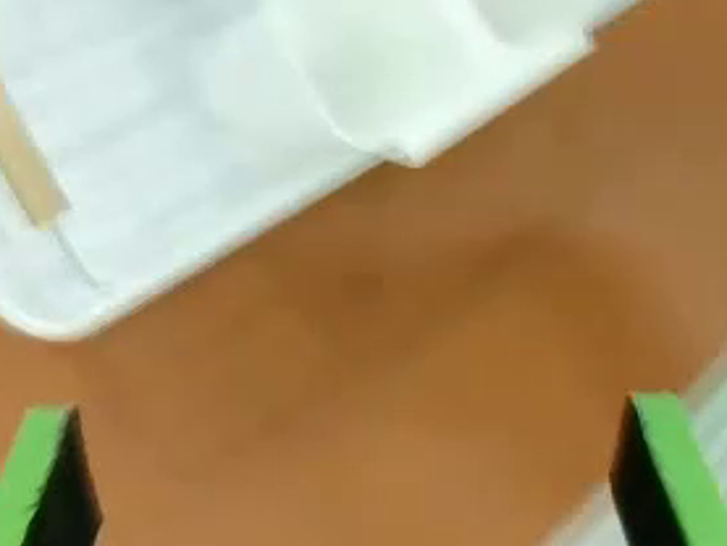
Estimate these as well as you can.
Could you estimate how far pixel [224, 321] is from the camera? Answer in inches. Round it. 18 inches.
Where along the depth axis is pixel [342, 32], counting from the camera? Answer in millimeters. 335 millimeters.
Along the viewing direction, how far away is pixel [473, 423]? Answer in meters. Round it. 0.51 meters.
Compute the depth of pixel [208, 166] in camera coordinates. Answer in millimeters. 450 millimeters.
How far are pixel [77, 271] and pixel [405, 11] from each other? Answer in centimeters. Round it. 19 centimeters.
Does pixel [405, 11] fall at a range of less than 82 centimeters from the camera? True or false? True.
